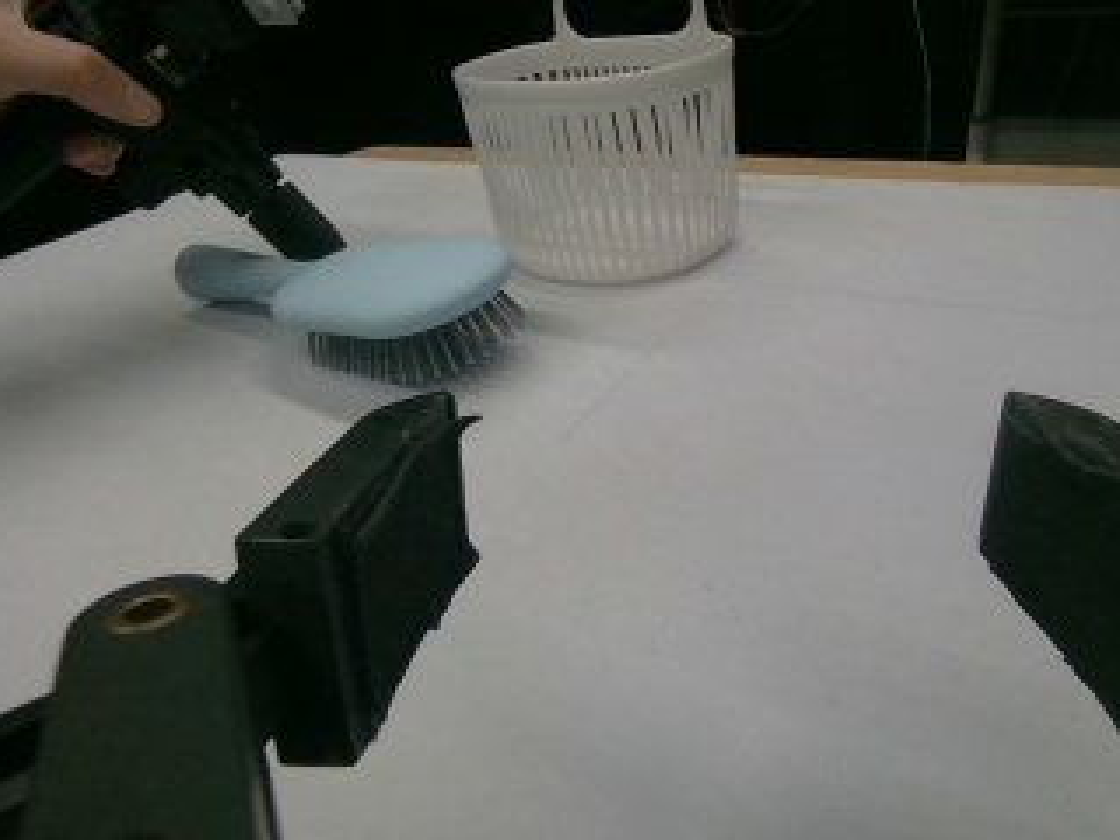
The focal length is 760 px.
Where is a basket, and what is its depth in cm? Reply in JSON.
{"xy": [596, 113], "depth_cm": 30.9}
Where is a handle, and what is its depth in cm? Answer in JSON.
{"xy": [225, 274], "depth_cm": 38.1}
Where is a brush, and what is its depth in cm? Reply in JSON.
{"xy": [404, 309], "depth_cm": 27.7}
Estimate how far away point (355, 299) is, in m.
0.289
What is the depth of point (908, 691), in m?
0.168
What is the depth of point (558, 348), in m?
0.319
